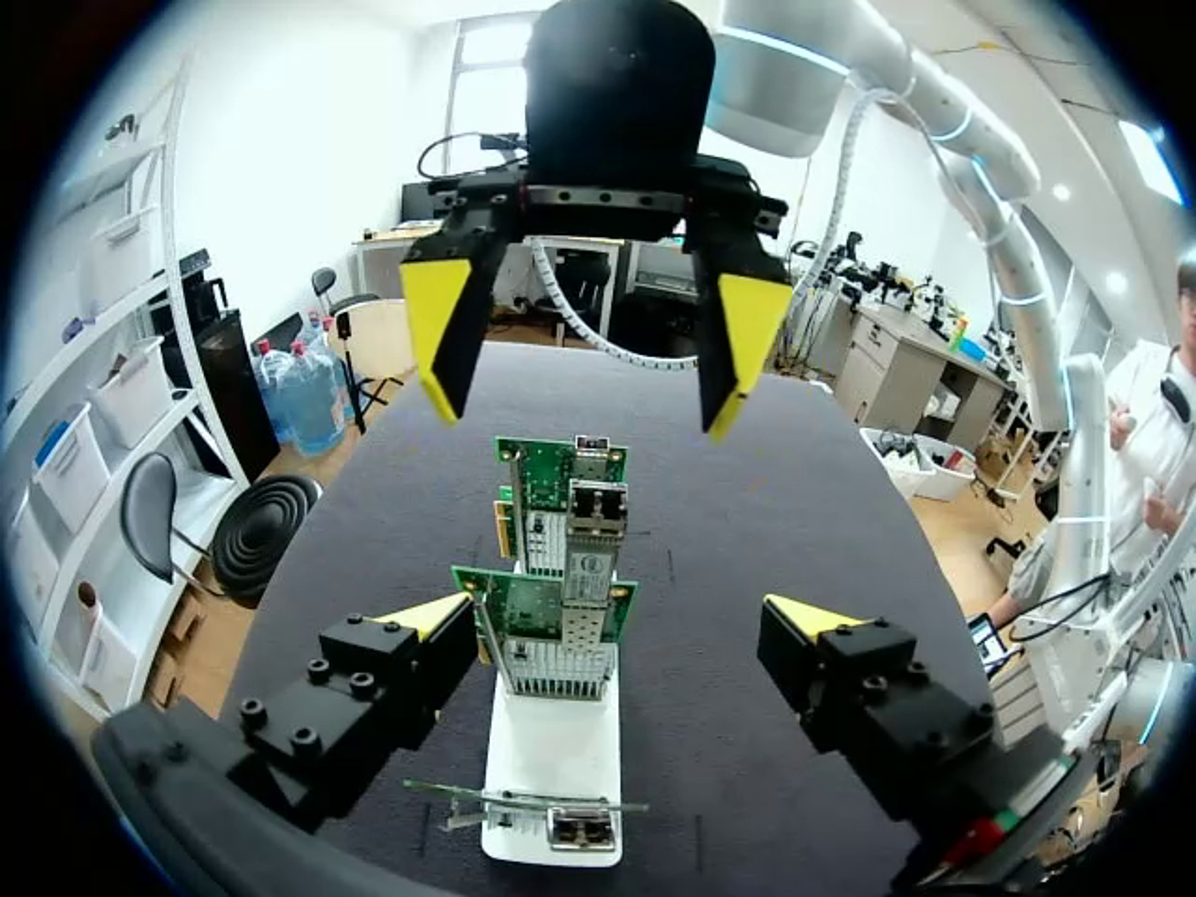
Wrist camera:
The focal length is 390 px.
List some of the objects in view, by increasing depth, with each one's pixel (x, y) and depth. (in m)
- green circuit board: [527, 606]; 0.139 m
- green circuit board: [546, 468]; 0.196 m
- white storage bin: [907, 481]; 1.510 m
- grey cabinet: [884, 382]; 1.547 m
- white storage bin: [944, 484]; 1.581 m
- black chair: [582, 277]; 2.094 m
- black monitor: [417, 204]; 2.247 m

